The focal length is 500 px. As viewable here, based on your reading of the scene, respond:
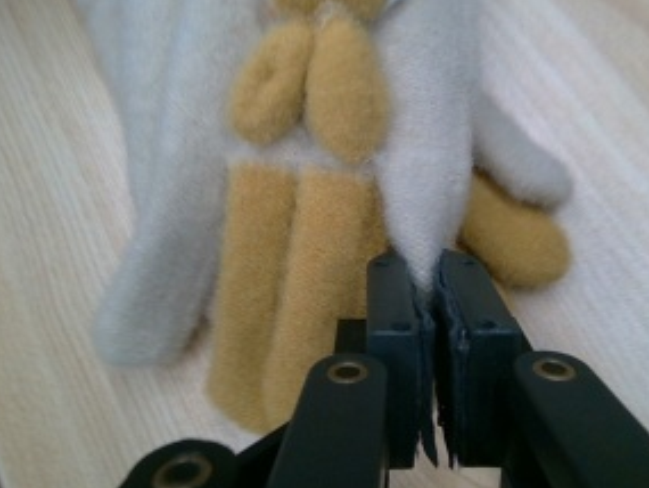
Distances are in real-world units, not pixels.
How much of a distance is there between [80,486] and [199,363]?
44 mm

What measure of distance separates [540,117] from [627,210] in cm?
3.6

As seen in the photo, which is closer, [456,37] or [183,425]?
[456,37]

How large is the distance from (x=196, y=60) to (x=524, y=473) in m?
0.10

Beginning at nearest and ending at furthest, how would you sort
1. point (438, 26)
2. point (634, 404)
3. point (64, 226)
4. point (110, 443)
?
point (438, 26) < point (634, 404) < point (110, 443) < point (64, 226)

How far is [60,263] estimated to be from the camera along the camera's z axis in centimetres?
15.6

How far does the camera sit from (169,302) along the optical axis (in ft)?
0.42

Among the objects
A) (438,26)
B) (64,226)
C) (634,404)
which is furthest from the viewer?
(64,226)

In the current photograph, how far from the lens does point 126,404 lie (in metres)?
0.14

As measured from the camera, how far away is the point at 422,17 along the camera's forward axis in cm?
9.4

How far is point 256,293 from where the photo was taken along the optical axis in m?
0.10

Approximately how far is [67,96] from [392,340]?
0.15 meters

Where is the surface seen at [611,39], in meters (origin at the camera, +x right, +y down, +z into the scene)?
(0.087, -0.062, 0.142)

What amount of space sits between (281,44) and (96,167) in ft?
0.27

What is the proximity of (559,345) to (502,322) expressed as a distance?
0.211 ft

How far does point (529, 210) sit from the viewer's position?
0.12m

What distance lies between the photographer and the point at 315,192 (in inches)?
4.48

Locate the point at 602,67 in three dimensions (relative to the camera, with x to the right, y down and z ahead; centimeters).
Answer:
(8.3, -5.3, 14.0)

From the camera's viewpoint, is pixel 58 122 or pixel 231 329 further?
pixel 58 122

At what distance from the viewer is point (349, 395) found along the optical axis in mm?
63

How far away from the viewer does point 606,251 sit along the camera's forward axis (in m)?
0.13

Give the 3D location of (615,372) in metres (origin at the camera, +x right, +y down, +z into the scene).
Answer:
(0.075, 0.033, 0.120)

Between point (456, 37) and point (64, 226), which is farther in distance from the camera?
point (64, 226)
